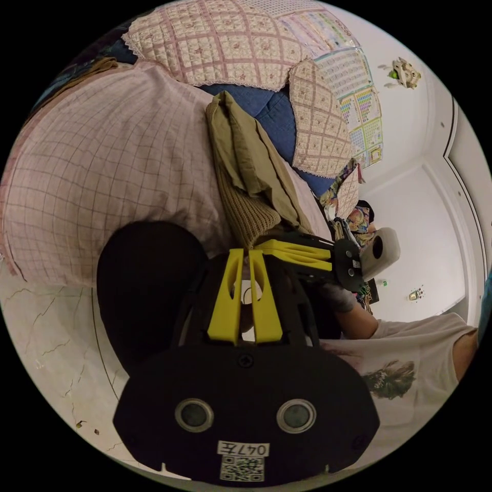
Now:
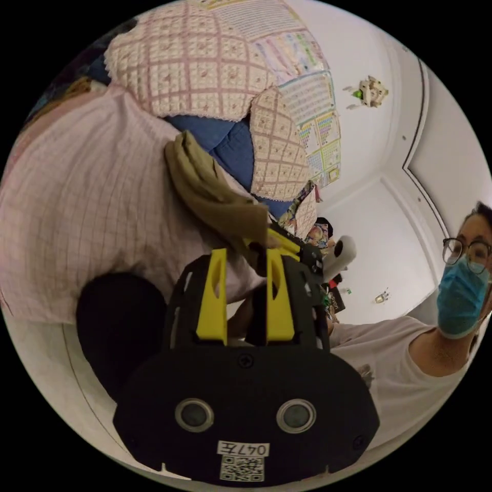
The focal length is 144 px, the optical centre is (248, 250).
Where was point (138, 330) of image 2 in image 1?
[173, 286]
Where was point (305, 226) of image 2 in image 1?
[346, 208]
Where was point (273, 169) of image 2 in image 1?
[316, 142]
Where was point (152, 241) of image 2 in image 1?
[199, 185]
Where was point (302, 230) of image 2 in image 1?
[343, 212]
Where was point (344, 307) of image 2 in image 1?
[378, 299]
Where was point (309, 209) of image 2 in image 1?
[351, 189]
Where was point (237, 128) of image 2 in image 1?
[276, 98]
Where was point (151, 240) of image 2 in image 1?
[198, 184]
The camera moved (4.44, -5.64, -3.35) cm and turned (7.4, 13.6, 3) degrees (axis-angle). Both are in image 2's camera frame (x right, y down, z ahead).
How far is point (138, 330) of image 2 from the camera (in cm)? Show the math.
Match in image 1: (173, 286)
Lens distortion: too large to triangulate
Depth ≈ 17.2 cm
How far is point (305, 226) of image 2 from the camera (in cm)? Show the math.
Match in image 1: (346, 208)
Lens distortion: too large to triangulate
Depth ≈ 234.2 cm
